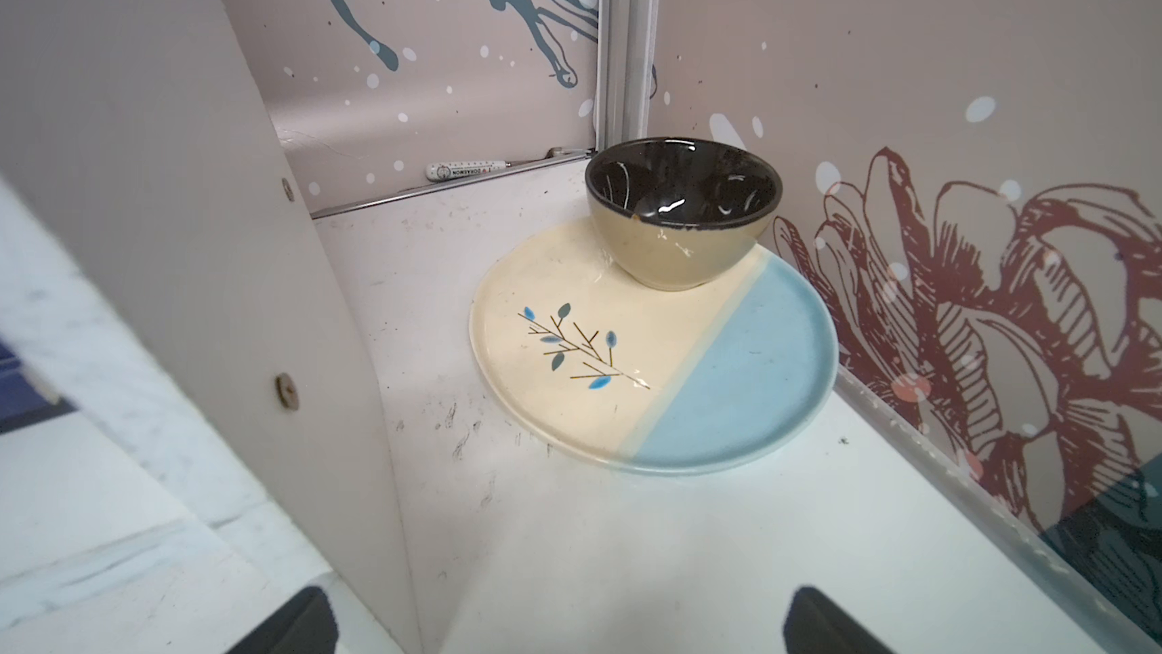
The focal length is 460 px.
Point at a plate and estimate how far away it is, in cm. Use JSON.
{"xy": [661, 382], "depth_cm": 24.3}
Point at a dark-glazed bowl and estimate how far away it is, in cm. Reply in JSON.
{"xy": [684, 198], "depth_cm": 31.2}
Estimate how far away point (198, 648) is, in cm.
16.9
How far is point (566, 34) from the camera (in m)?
0.447
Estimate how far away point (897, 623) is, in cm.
17.1
